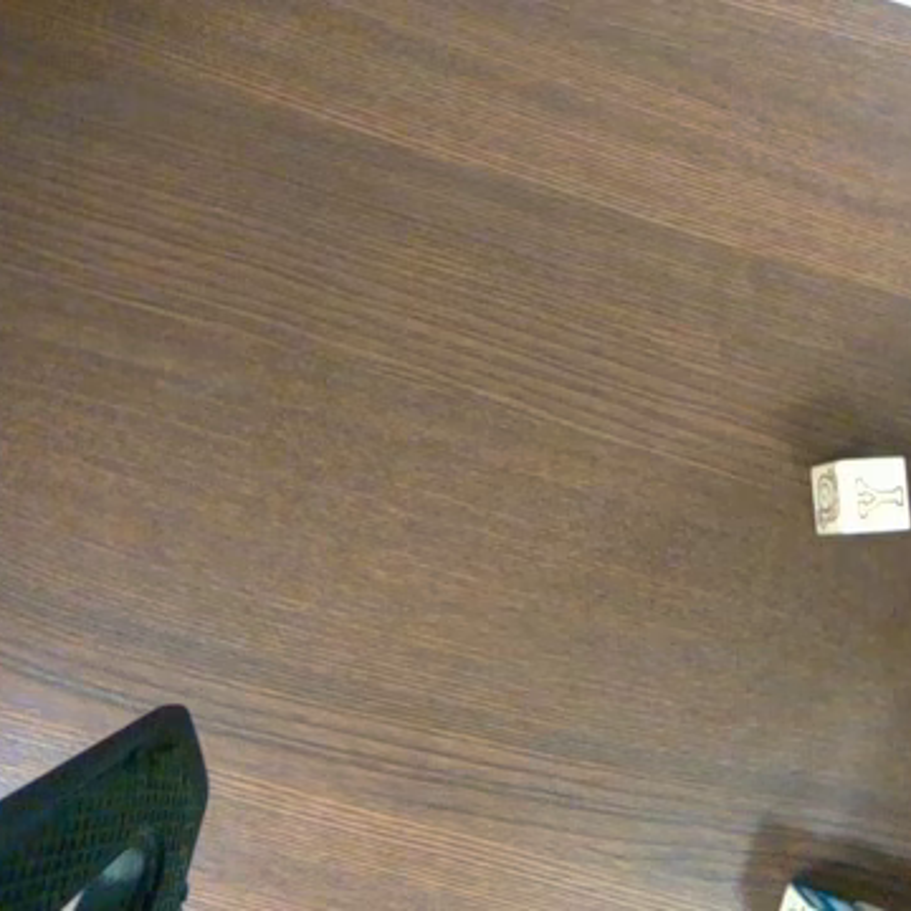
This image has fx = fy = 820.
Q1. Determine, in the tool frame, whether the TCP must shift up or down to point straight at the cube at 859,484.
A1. Down.

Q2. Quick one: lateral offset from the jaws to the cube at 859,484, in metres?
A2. Right: 0.120 m.

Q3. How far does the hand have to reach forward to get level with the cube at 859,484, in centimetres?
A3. 23.2 cm.

